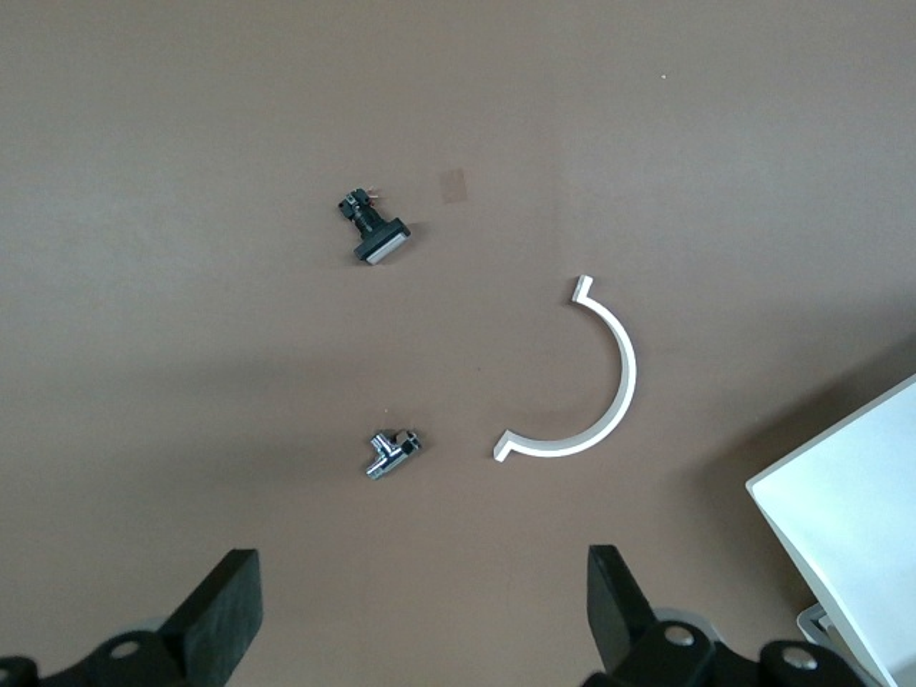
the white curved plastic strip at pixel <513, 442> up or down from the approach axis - down
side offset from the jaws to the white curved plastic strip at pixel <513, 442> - right by 5.8 cm
